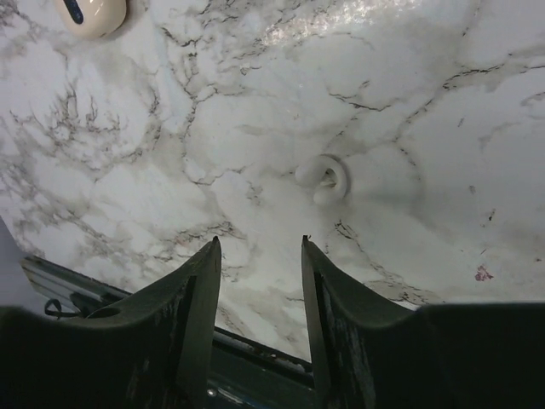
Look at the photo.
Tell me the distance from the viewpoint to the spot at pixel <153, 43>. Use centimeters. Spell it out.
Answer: Twenty centimetres.
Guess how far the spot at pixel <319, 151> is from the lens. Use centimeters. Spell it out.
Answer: Seventeen centimetres.
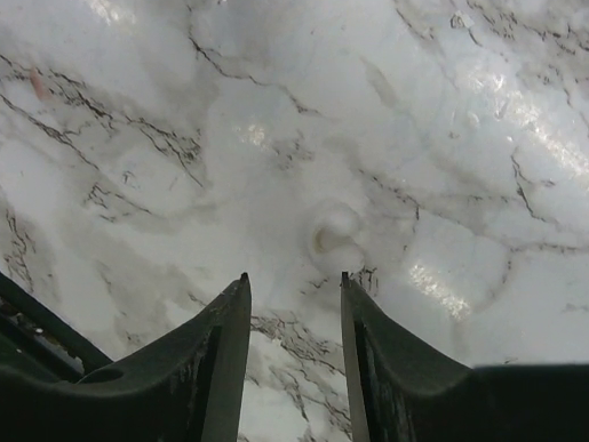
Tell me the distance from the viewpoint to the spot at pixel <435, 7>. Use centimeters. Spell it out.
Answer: Fifteen centimetres.
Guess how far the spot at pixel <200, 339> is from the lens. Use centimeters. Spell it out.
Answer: Nine centimetres.
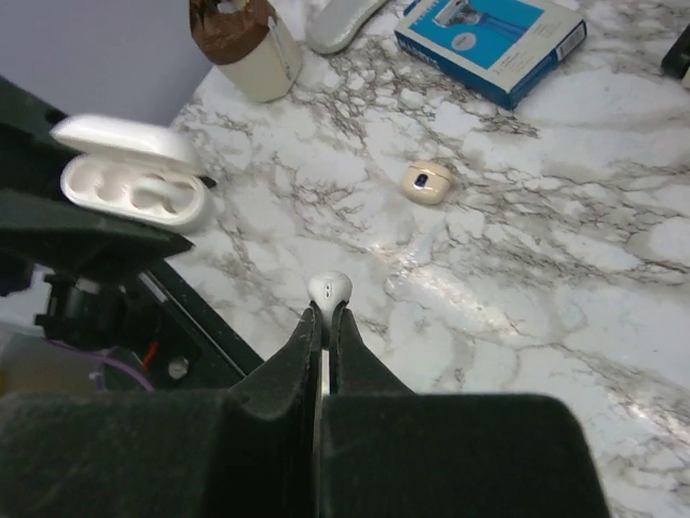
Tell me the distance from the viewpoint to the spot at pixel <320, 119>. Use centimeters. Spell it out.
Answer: Fifty-eight centimetres.
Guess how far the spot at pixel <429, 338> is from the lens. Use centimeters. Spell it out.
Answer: Forty-three centimetres.
